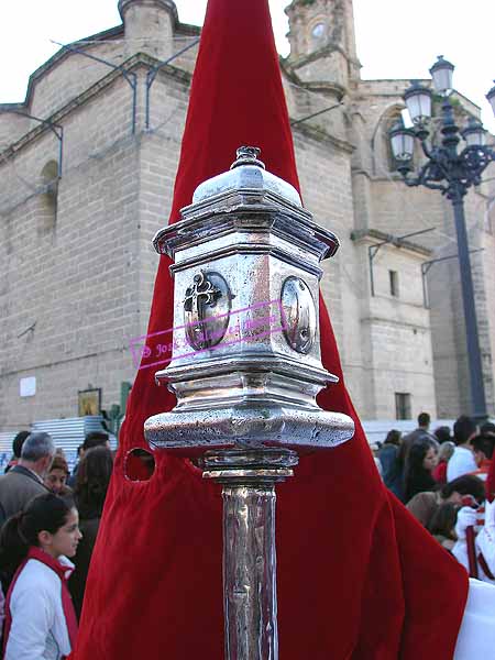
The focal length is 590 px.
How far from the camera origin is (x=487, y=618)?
1.08m

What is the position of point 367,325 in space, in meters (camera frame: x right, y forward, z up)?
(3.02, 14.87, 0.12)

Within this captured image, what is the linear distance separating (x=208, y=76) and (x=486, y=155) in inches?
307

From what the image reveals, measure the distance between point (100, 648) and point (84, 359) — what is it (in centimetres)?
1061

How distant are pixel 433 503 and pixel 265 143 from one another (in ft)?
10.00

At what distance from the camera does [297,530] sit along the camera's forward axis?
43.3 inches

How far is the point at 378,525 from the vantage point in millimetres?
1127

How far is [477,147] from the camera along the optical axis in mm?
8086

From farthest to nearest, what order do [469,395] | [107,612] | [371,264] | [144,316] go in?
[469,395] > [371,264] > [144,316] > [107,612]

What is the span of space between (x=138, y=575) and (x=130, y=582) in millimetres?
18

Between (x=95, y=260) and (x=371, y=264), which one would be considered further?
(x=371, y=264)

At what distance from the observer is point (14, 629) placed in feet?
7.00

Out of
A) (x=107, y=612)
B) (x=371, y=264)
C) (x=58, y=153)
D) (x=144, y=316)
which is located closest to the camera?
(x=107, y=612)

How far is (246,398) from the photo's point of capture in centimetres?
75

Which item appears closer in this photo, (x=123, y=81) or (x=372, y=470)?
(x=372, y=470)

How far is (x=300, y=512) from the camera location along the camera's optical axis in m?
1.11

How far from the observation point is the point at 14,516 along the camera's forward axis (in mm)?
2654

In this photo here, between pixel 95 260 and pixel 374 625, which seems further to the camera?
pixel 95 260

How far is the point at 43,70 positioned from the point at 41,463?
43.9 ft

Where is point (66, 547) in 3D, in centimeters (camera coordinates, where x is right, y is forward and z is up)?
(-75, 247, -90)

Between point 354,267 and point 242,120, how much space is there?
1424 cm

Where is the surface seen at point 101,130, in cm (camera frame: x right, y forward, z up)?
(-288, 1174, 395)

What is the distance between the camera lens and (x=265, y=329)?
2.59 feet
